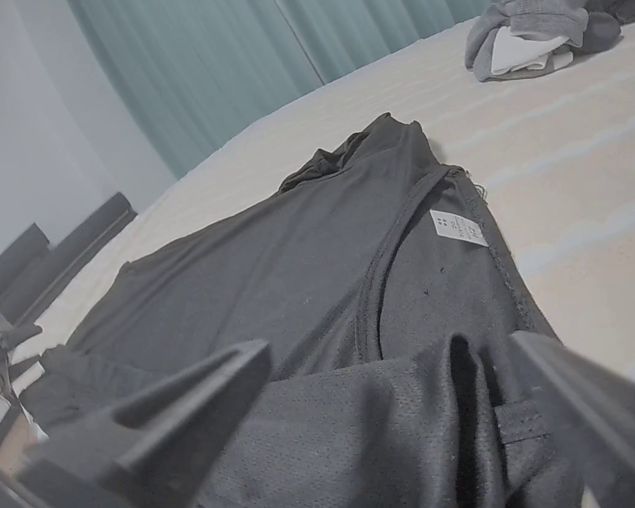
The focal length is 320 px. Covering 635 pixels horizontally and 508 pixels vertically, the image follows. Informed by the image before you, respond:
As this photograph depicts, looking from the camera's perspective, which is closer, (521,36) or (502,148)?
(502,148)

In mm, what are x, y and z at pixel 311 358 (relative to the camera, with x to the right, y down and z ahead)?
(-4, 57, 175)

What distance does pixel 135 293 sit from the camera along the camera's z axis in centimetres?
42.2

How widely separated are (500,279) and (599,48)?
32.6 cm

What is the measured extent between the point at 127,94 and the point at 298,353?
9.107 feet

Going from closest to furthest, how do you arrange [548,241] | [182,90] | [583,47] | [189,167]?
1. [548,241]
2. [583,47]
3. [182,90]
4. [189,167]

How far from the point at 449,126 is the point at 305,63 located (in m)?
1.582

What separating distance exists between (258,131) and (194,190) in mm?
389

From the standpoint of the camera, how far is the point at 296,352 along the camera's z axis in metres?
0.184

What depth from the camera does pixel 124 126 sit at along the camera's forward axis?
225.8 cm

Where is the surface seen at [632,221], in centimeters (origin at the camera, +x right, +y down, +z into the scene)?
(14.8, -0.7, 10.5)

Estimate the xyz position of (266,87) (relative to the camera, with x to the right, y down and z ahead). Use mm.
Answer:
(-339, -981, 1755)

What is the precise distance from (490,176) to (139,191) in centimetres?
270.1

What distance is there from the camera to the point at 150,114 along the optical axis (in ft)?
7.311

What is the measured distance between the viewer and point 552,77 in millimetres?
238

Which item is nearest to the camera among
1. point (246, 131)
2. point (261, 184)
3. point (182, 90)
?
point (261, 184)

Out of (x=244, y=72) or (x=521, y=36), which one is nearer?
(x=521, y=36)

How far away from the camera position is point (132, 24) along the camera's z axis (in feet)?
5.611

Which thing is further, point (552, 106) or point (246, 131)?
point (246, 131)

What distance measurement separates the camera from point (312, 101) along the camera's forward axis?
39.06 inches

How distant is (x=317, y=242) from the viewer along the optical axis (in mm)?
262

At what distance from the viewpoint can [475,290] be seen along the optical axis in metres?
0.141

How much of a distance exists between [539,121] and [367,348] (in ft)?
0.727
